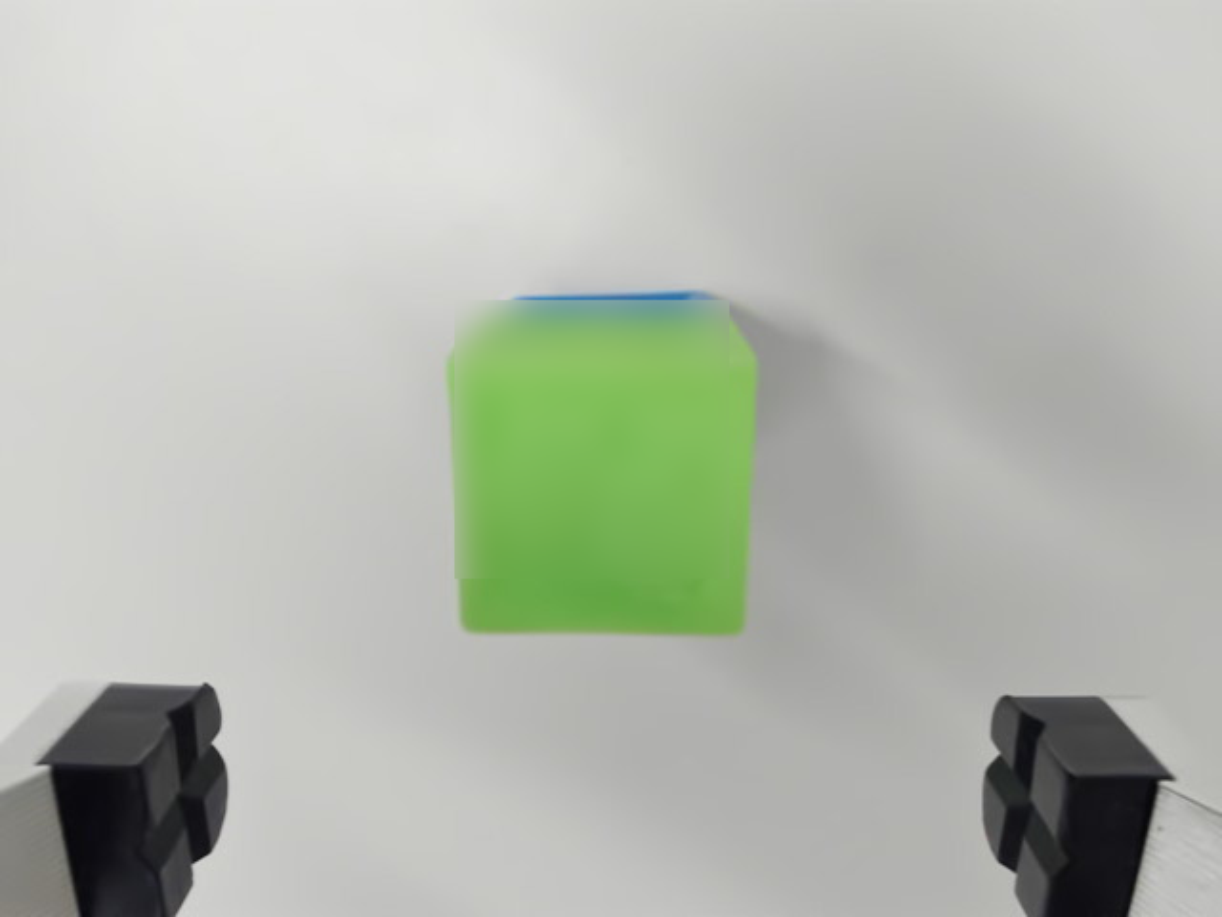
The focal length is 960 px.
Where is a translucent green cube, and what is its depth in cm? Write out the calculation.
Position in the image: (604, 411)
Edges: (455, 464), (751, 464)
Size in the image = 751 − 455 = 296 px
Real size ≈ 5.3 cm
Distance from the camera = focal length × real size ÷ size in the image = 960 × 5.3 ÷ 296 = 17.2 cm
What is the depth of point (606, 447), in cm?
17.3
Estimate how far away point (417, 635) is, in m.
0.299
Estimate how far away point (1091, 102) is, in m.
0.255
